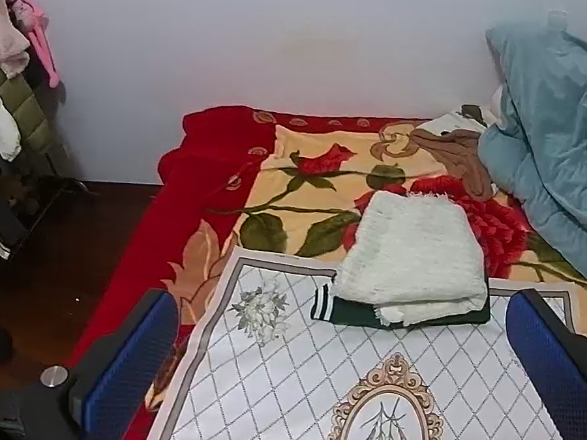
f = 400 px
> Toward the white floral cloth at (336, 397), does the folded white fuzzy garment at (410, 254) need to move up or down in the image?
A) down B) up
A
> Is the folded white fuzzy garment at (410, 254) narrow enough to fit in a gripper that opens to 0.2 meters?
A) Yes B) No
B
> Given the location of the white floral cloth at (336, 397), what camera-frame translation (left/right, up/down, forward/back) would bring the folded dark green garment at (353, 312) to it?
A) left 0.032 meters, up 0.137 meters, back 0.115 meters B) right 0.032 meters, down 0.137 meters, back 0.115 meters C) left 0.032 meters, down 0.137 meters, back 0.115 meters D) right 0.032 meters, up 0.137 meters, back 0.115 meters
C
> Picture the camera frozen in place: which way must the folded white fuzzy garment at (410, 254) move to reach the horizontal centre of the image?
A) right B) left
B
